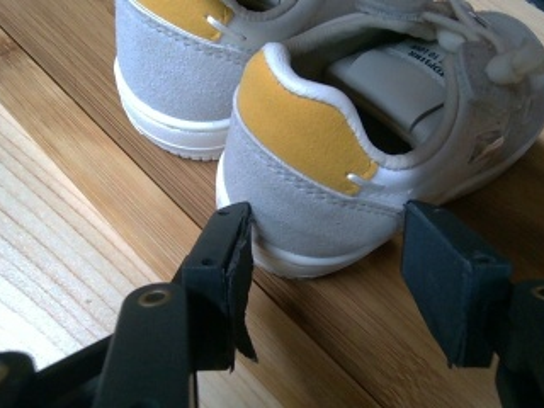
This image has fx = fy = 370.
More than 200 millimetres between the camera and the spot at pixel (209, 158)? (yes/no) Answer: no
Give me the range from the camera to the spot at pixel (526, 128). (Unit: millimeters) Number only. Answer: 124
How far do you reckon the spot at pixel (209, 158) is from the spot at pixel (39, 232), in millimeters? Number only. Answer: 65
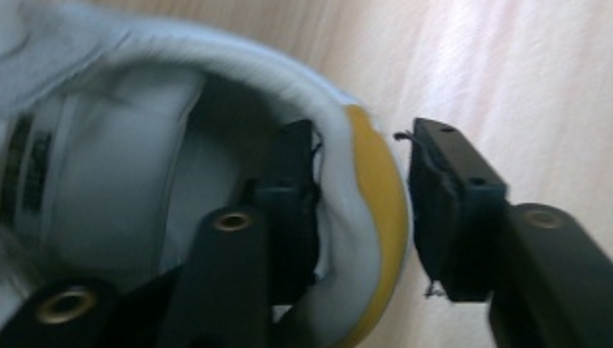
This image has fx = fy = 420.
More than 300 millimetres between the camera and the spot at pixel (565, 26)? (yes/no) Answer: no
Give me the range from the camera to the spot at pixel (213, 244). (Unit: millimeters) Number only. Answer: 72
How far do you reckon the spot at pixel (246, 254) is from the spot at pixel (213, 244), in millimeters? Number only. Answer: 7
